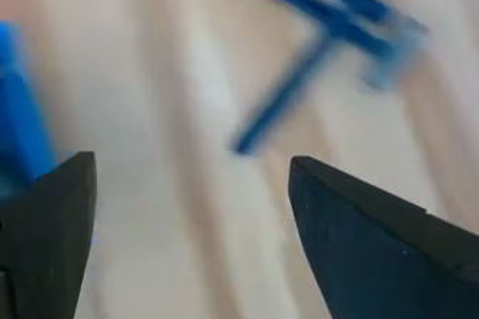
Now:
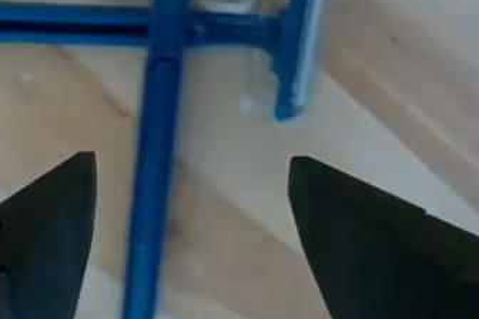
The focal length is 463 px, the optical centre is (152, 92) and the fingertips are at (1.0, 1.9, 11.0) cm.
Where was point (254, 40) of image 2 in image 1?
[372, 49]
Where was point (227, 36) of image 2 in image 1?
[361, 41]
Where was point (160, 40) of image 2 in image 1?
[334, 27]
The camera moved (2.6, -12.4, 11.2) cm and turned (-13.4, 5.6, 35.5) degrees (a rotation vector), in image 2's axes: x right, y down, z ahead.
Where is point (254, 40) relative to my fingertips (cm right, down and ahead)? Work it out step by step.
Same point in image 1: (372, 49)
Lens distortion: small
Without the rotation = (372, 49) rotated by (13.4, -5.6, -35.5) degrees = (235, -169)
Shift in y = -169 - 40 = -209 px
Pixels from centre = -169 - 92 = -261 px
Depth = (focal length * move down - pixels from centre * move ahead) / shift = (463 * (-12.4) - (-261) * 11.2) / (-209) = (-5741.2 - (-2923.2)) / (-209) = -2818 / (-209) = 13.5 cm
Right of the camera = (x - centre x) * depth / focal length = (254 - 152) * 13.5 / 463 = 3.0 cm
Down from the camera = (y - centre y) * depth / focal length = (40 - 92) * 13.5 / 463 = -1.5 cm
Offset = (right, down, depth) - fingertips = (3.0, -1.5, 13.5) - (1.0, 1.9, 11.0) = (2.0, -3.4, 2.5) cm
Between the fingers? no
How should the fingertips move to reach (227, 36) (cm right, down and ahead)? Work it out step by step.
Same point in image 1: (361, 41)
Lens distortion: small
Without the rotation = (361, 41) rotated by (13.4, -5.6, -35.5) degrees = (222, -170)
Shift in y = -170 - 36 = -206 px
Pixels from centre = -170 - 92 = -262 px
Depth = (focal length * move down - pixels from centre * move ahead) / shift = (463 * (-12.4) - (-262) * 11.2) / (-206) = (-5741.2 - (-2934.4)) / (-206) = -2806.8 / (-206) = 13.6 cm
Right of the camera = (x - centre x) * depth / focal length = (227 - 152) * 13.6 / 463 = 2.2 cm
Down from the camera = (y - centre y) * depth / focal length = (36 - 92) * 13.6 / 463 = -1.6 cm
Offset = (right, down, depth) - fingertips = (2.2, -1.6, 13.6) - (1.0, 1.9, 11.0) = (1.2, -3.5, 2.6) cm
Between the fingers? no
